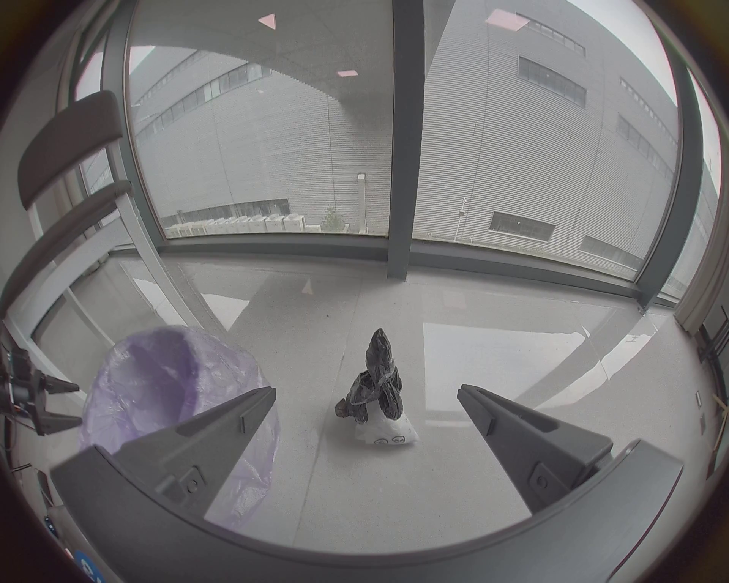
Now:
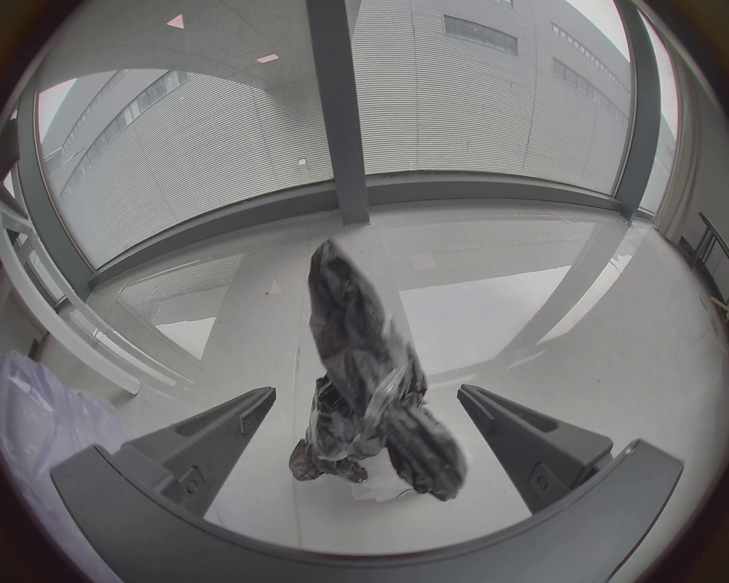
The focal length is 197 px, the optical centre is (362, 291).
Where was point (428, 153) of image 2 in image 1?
[462, 232]
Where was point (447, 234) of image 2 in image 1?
[455, 304]
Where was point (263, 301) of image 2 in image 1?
[324, 320]
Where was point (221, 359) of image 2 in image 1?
[292, 350]
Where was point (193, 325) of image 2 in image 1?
[271, 321]
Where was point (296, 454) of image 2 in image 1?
[338, 405]
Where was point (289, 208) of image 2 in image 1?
[350, 251]
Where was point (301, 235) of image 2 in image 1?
[355, 277]
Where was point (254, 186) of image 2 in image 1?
[327, 226]
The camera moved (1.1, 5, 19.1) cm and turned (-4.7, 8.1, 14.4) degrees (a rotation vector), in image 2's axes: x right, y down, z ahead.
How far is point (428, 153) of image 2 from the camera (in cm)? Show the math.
Match in image 1: (462, 232)
Lens distortion: too large to triangulate
Estimated depth ≈ 45.9 cm
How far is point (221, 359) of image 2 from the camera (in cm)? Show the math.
Match in image 1: (292, 350)
Lens distortion: too large to triangulate
Estimated depth ≈ 24.0 cm
